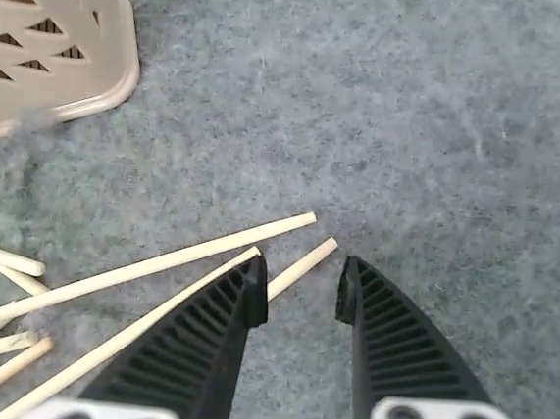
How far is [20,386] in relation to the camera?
17.3cm

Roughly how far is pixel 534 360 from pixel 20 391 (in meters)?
0.185

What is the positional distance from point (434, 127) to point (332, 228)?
0.059m

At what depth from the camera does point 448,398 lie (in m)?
0.081

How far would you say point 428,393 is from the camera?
0.272 feet

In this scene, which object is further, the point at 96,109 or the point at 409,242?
the point at 96,109

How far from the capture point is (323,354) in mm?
157

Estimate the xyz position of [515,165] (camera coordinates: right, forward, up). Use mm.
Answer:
(90, 165, 17)

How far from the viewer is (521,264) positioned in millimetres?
155

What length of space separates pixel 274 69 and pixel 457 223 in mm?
103

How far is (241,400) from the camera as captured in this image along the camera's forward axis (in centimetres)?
15.7

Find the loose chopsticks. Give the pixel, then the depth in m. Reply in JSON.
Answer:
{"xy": [153, 264], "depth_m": 0.176}

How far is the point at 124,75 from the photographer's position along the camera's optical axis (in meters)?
0.203

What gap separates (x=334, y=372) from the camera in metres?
0.155

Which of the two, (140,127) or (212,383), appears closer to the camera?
(212,383)

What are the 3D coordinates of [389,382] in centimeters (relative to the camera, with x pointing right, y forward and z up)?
(2.1, 8.6, -3.4)

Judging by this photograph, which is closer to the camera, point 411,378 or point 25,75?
point 411,378
